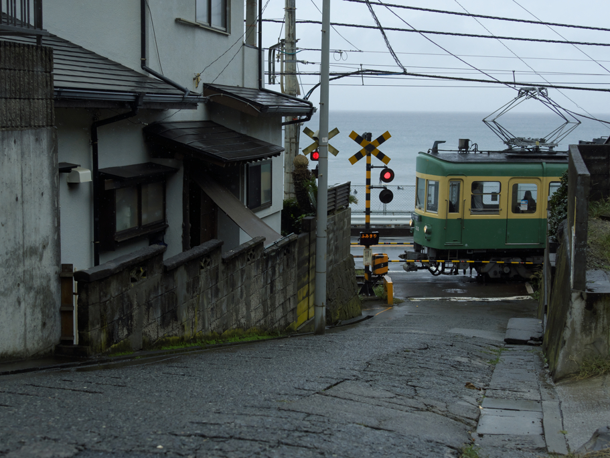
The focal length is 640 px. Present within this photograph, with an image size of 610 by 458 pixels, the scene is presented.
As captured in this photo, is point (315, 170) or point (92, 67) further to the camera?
point (315, 170)

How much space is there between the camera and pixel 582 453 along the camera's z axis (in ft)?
14.1

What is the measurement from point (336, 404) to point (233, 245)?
772 cm

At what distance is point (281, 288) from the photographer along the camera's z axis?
10.9 metres

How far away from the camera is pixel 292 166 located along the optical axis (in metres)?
19.5

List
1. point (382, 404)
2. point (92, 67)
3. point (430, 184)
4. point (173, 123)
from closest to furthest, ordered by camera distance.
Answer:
point (382, 404) → point (92, 67) → point (173, 123) → point (430, 184)

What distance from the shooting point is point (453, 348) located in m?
8.75

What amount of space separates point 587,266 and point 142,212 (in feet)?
19.9

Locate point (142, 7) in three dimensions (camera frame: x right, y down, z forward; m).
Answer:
(-2.34, -3.19, 9.19)

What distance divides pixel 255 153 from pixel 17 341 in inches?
229

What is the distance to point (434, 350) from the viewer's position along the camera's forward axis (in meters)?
8.45

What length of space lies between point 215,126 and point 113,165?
10.1 feet

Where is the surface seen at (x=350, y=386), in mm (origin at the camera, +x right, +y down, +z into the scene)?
(427, 1477, 6004)

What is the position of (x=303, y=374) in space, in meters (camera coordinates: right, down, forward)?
(-0.01, 1.46, 6.40)

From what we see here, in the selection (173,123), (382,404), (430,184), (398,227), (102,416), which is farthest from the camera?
(398,227)

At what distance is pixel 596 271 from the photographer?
728cm

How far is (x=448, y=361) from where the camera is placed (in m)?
7.76

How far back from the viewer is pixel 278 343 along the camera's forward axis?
30.0ft

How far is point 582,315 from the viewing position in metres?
6.04

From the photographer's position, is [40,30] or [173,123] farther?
[173,123]

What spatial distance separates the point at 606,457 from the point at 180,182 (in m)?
7.74

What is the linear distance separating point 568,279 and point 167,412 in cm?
456

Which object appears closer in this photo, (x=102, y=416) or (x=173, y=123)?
(x=102, y=416)
